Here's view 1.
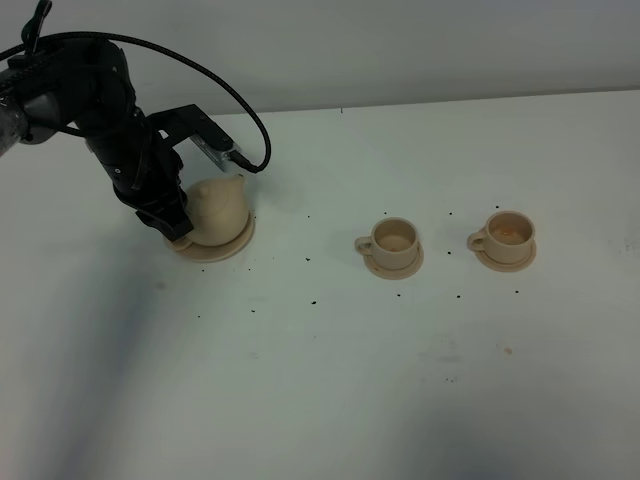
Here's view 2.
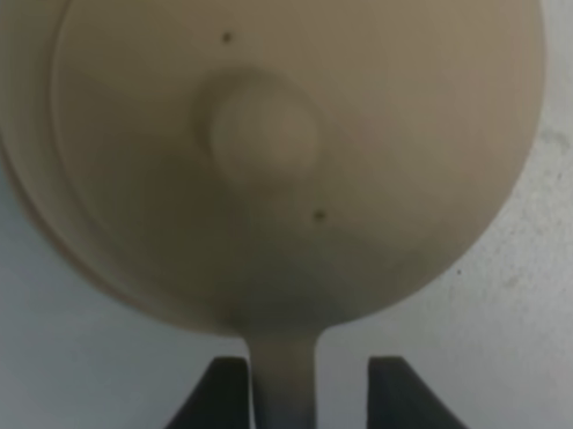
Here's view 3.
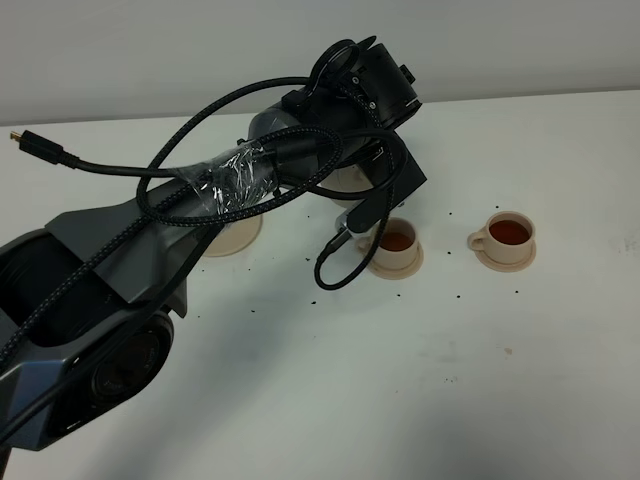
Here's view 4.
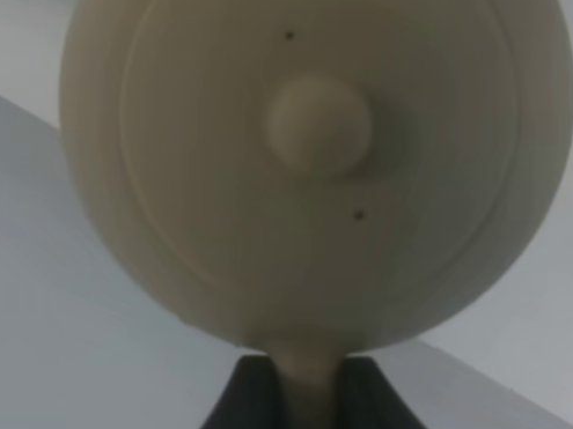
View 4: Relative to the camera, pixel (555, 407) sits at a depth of 41 cm.
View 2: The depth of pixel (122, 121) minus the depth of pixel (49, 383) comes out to -6 cm.
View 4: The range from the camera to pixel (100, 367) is 35 cm.
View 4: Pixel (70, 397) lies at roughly 35 cm from the camera.
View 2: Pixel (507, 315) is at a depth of 18 cm.
